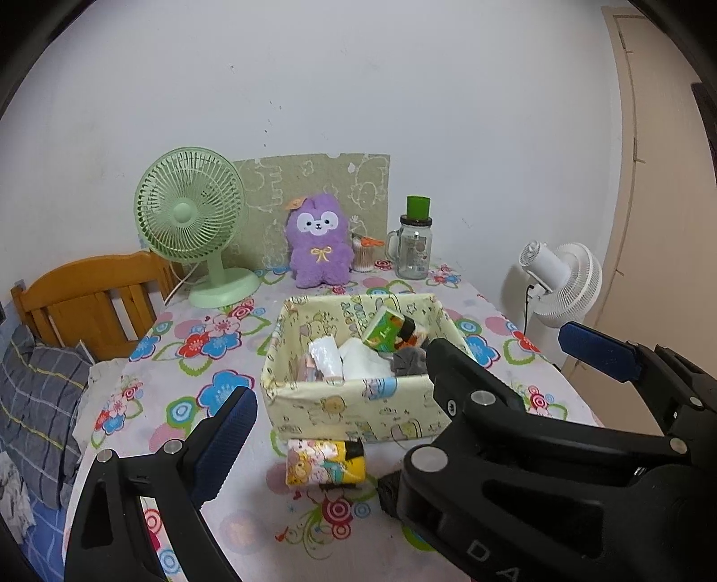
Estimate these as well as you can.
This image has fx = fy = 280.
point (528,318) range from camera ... 744 millimetres
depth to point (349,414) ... 226 millimetres
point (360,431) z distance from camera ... 244 millimetres
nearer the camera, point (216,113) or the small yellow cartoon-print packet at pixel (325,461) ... The small yellow cartoon-print packet at pixel (325,461)
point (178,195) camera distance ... 343 millimetres
